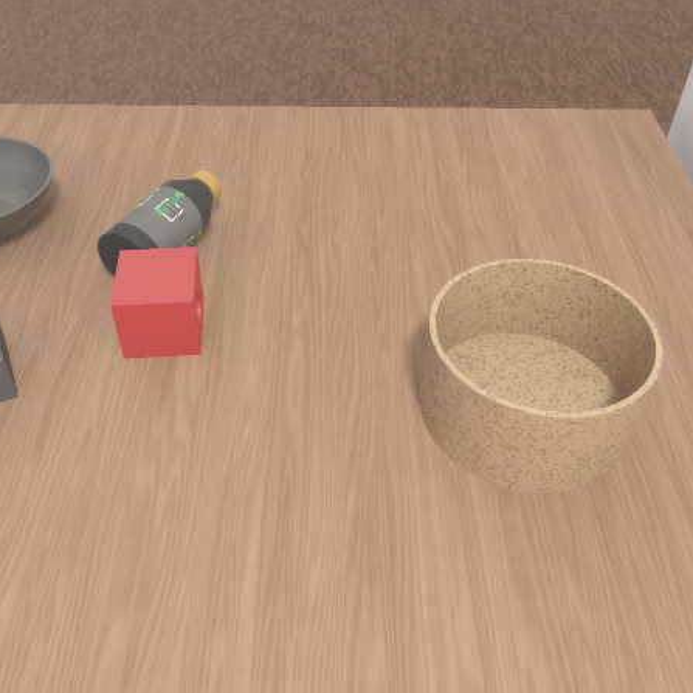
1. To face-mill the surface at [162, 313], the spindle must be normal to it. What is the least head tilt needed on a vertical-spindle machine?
About 90 degrees.
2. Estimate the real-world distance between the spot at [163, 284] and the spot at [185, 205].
About 107 millimeters.
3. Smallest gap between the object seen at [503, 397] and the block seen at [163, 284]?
About 162 millimeters.
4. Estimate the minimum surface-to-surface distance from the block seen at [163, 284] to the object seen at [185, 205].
About 6 millimeters.
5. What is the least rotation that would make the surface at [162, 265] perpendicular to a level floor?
About 90 degrees.
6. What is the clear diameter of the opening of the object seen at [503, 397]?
About 135 millimeters.
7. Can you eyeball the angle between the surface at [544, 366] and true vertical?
About 90 degrees.
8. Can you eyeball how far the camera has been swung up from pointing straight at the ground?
About 45 degrees.
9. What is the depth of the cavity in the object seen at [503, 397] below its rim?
About 68 millimeters.
